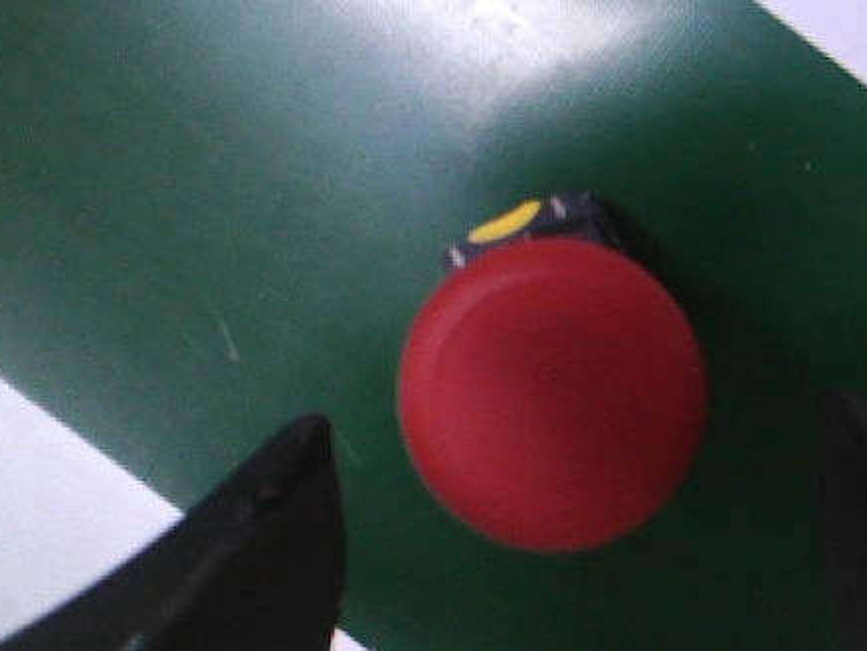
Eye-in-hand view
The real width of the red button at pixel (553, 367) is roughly 1.7 inches.
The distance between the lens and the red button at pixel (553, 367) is 5.4 inches.
